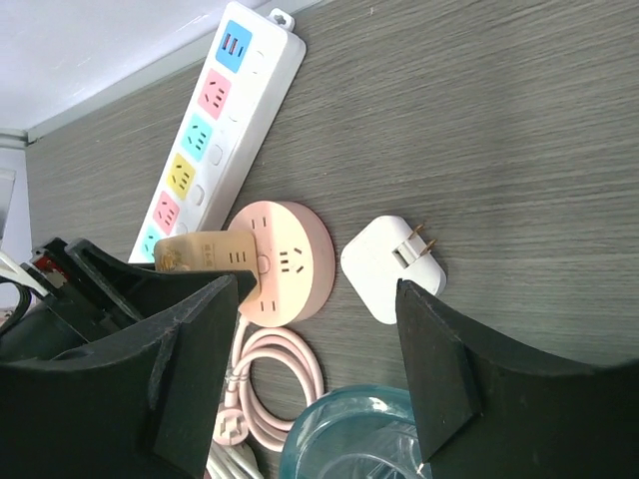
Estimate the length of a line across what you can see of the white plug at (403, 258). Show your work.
True size ≈ 6.0 cm
Endpoints: (356, 289), (429, 242)
Apparent size = √((429 − 356)² + (289 − 242)²) = 87 px
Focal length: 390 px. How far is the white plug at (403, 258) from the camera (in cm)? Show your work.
Distance from the camera = focal length × true size / apparent size = 390 × 6.0 / 87 = 26.9 cm
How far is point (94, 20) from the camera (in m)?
0.370
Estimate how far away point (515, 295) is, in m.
0.233
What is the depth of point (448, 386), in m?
0.086
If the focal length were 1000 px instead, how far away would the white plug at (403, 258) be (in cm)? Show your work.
Distance from the camera = focal length × true size / apparent size = 1000 × 6.0 / 87 = 69.0 cm
